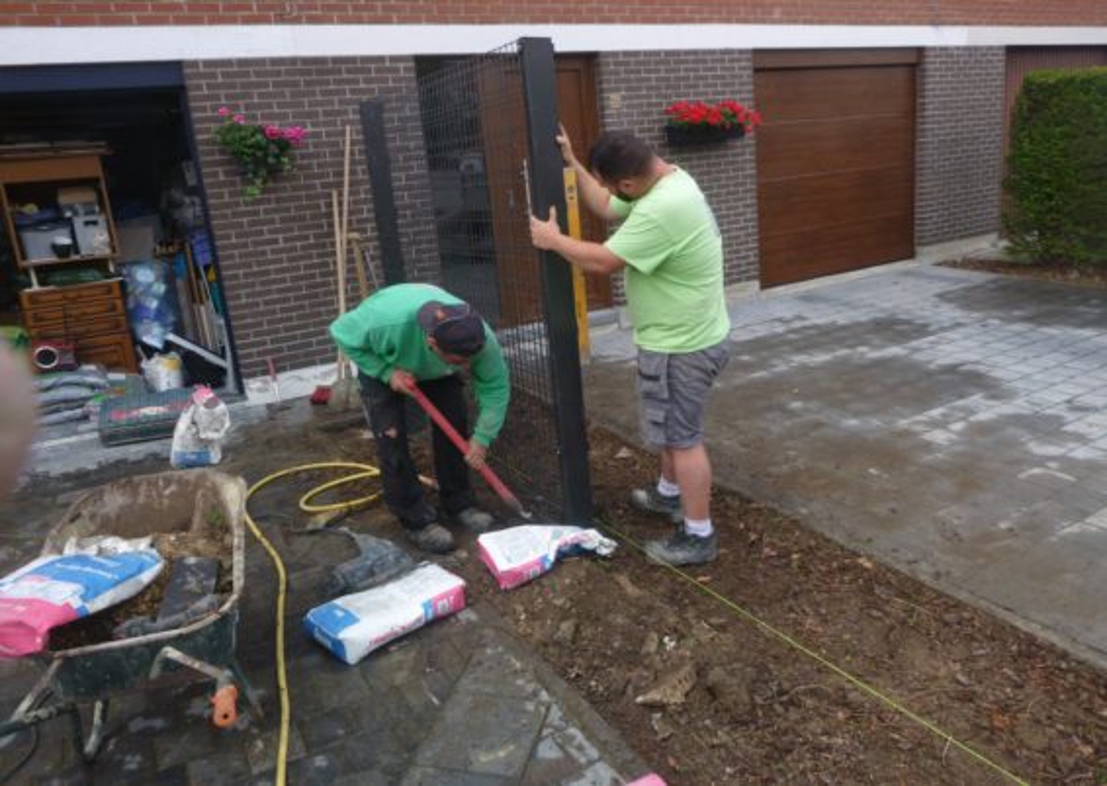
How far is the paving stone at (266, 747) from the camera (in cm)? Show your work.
Edges: (245, 749), (306, 750)
Actual size ≈ 19.6 cm
Size in the image = sqrt((306 - 245)^2 + (750 - 749)^2) = 61 px
Focal length ≈ 840 px
Depth = focal length * actual size / size in the image = 840 * 19.6 / 61 = 269.9 cm
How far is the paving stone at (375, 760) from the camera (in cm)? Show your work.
Edges: (335, 778), (403, 778)
Actual size ≈ 21.0 cm
Size in the image = 403 - 335 = 68 px
Depth = focal length * actual size / size in the image = 840 * 21.0 / 68 = 259.4 cm
